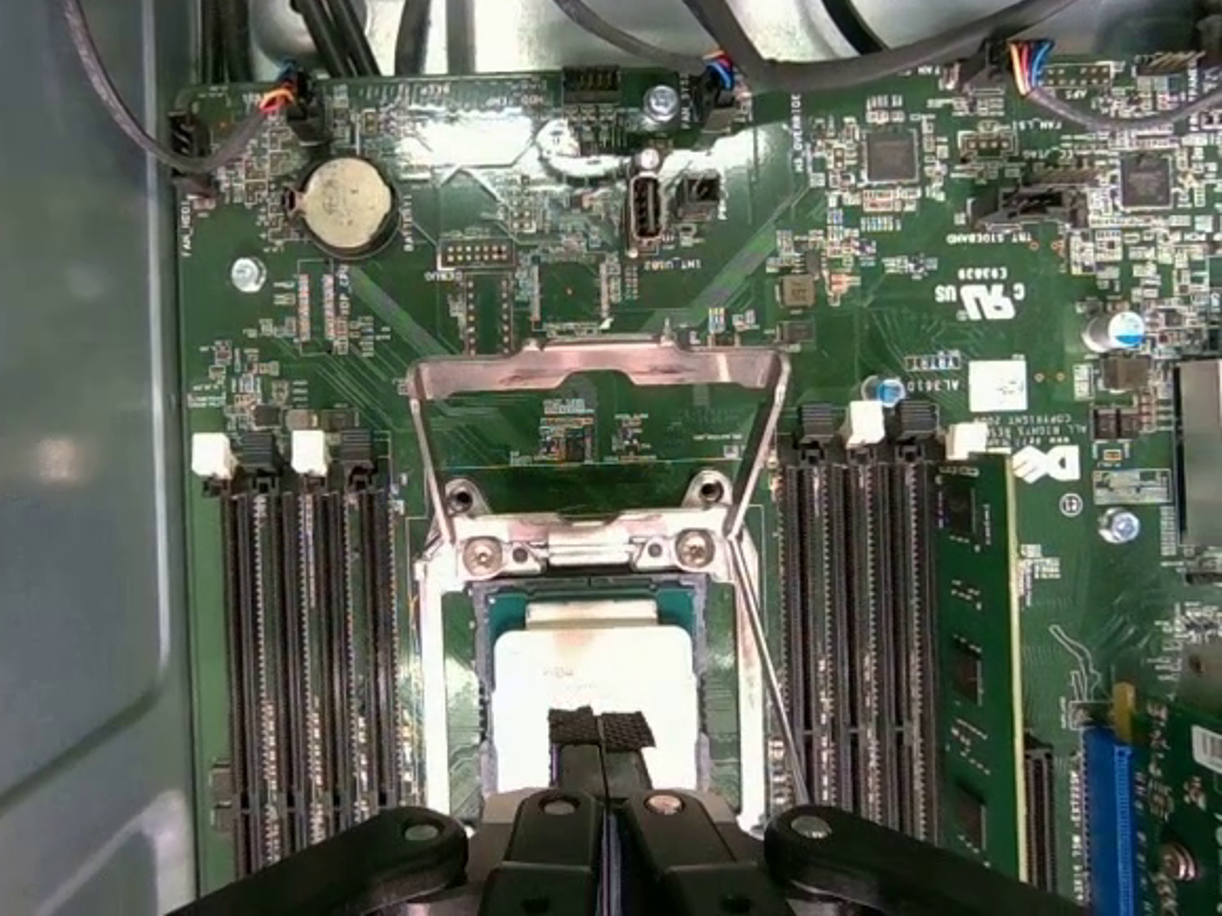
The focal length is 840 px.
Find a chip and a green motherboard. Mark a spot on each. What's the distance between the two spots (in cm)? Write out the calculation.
Chip: pixel (891, 150), depth: about 18.8 cm
Green motherboard: pixel (511, 323), depth: about 18.8 cm
Difference across the image: about 9.5 cm
Depth difference = 18.8 - 18.8 = 0.0 cm
Distance = sqrt(difference across the image^2 + depth difference^2) = sqrt(9.5^2 + 0.0^2) = 9.5 cm
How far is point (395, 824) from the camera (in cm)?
10.5
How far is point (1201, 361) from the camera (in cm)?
18.1
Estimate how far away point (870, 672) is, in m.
0.18
